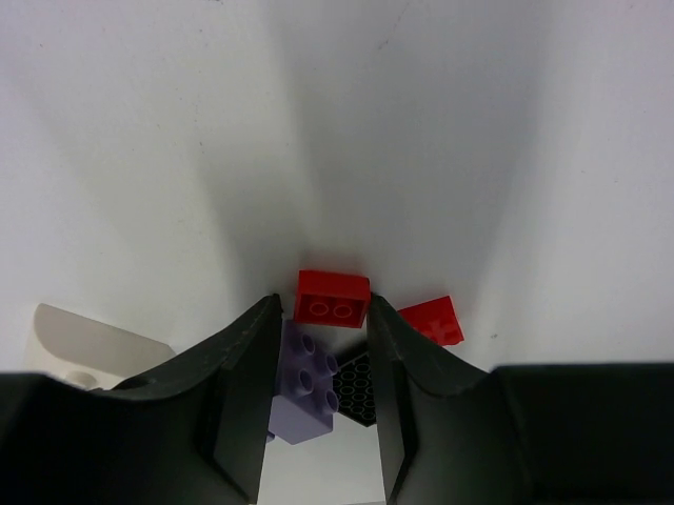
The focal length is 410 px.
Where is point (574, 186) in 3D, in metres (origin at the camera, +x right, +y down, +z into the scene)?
(0.067, -0.019, 0.118)

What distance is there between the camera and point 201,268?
138 millimetres

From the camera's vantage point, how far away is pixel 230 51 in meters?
0.093

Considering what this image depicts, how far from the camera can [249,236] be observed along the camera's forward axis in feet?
0.423

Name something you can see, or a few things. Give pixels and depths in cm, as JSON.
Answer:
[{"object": "lavender brick", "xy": [302, 384], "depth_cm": 13.8}, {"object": "red brick", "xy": [331, 299], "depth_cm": 14.0}, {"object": "black plate", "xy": [356, 388], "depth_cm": 18.0}]

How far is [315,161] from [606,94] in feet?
0.245

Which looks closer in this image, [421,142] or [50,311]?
[421,142]

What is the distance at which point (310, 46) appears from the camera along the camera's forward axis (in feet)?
0.305

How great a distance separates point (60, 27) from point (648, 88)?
137mm

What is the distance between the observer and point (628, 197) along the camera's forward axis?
0.121m

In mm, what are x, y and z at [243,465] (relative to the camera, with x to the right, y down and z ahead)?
(-22, 48, 93)

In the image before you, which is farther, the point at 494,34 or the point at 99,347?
the point at 99,347

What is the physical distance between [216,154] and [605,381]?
3.99 inches

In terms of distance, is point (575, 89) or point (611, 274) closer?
point (575, 89)

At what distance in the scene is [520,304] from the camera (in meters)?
0.152

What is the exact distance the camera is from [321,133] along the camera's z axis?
107mm

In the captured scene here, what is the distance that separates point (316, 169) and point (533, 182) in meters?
0.062

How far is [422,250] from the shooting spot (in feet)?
0.440
